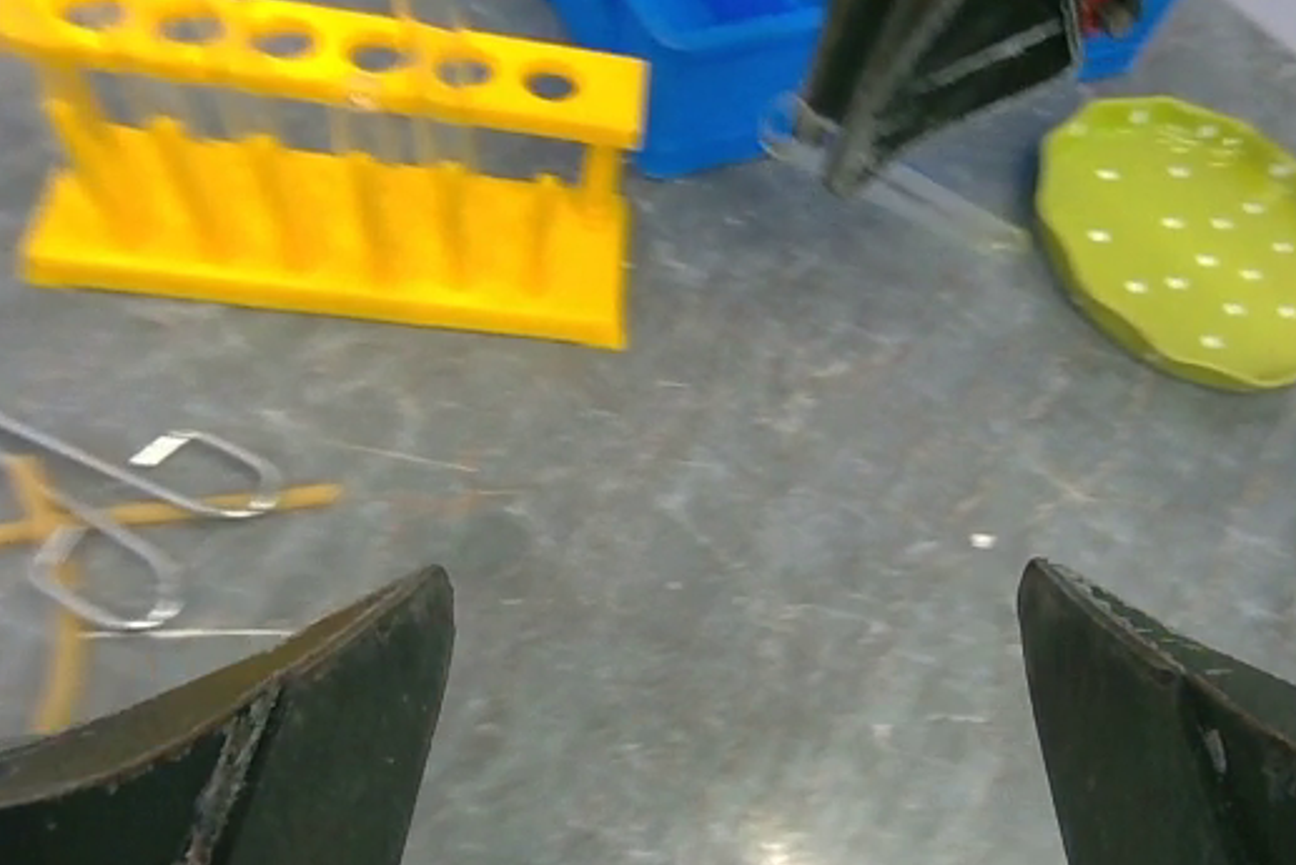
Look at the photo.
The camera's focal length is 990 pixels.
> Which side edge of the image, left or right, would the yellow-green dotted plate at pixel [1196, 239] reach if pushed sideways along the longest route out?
Left.
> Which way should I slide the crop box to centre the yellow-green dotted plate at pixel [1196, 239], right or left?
Right.
